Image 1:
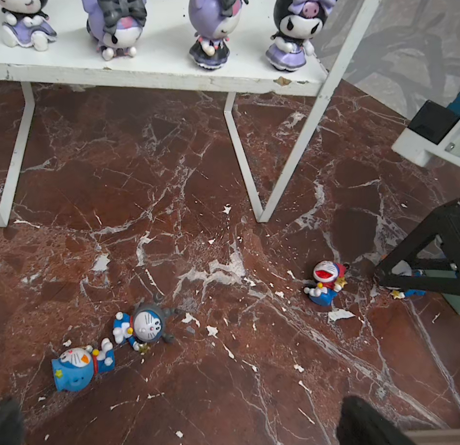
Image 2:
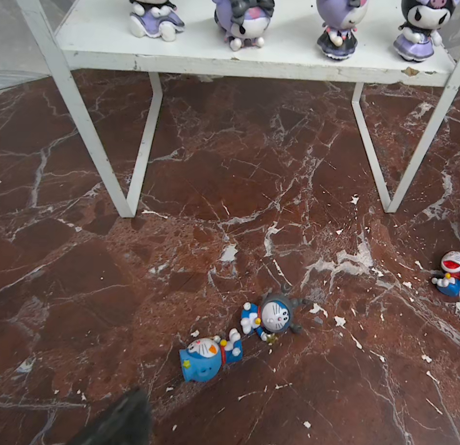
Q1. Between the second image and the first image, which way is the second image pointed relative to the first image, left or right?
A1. left

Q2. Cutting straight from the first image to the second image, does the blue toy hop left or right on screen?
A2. right

